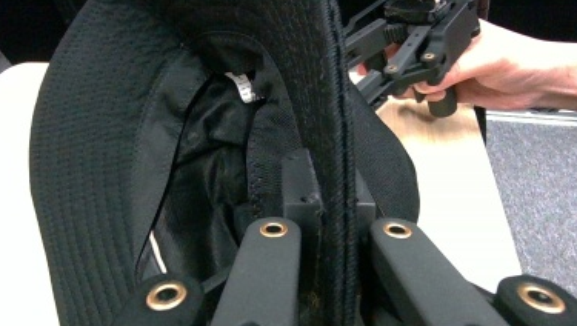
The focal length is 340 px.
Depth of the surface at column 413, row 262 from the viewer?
63 mm

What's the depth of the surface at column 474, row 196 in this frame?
271 mm

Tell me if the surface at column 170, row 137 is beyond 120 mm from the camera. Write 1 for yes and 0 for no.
1

